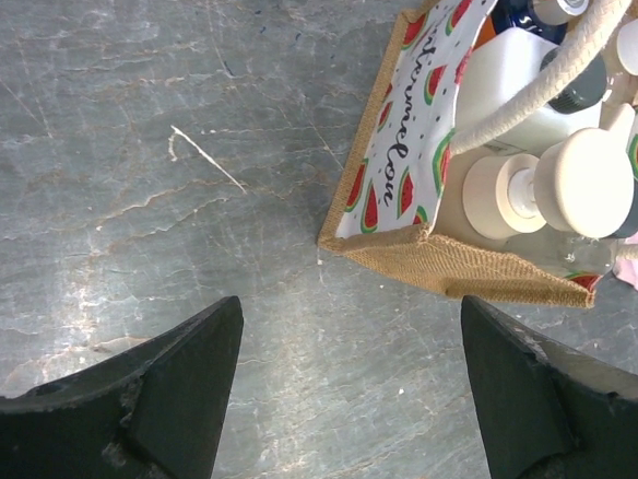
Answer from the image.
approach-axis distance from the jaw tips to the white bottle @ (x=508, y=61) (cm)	13.5
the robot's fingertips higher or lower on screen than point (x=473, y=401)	higher
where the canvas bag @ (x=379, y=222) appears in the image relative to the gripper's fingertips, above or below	above
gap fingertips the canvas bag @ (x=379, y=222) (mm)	143
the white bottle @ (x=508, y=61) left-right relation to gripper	right
